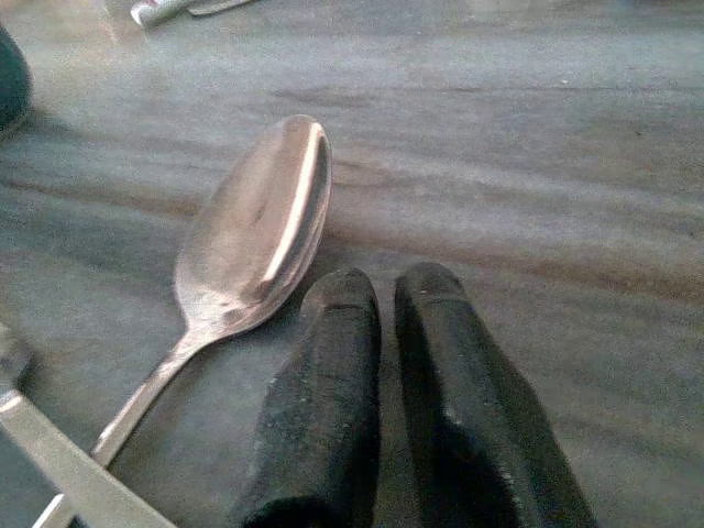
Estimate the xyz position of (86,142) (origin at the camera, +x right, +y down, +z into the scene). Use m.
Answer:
(-0.118, -0.052, 0.195)

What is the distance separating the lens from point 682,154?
0.13 meters

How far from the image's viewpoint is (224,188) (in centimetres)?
13.2

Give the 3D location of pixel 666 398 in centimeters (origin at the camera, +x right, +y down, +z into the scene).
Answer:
(6.2, 2.7, 8.6)

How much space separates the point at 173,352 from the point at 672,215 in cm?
13.3

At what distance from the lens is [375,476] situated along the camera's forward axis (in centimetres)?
6.4

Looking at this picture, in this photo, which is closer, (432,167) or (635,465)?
(635,465)

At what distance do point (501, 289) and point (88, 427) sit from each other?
0.10 metres

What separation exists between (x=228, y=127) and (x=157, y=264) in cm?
7.4

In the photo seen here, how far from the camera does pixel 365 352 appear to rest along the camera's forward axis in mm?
67

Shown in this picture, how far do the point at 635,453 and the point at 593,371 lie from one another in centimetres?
1.7

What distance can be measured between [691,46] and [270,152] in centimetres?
16.3

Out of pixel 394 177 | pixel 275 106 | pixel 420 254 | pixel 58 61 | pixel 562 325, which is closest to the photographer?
pixel 562 325

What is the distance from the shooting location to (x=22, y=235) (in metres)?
0.16

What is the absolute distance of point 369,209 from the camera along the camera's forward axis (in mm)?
136

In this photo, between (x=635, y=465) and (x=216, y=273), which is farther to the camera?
(x=216, y=273)

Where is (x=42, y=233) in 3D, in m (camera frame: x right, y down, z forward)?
(-0.110, -0.009, 0.157)

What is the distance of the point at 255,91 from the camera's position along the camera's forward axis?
20.0cm

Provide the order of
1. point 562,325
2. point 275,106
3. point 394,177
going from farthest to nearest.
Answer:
point 275,106
point 394,177
point 562,325

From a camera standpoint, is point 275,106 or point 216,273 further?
point 275,106

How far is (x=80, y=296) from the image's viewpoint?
5.20 inches

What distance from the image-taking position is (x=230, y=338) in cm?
11.0

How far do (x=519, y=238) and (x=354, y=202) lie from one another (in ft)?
0.17
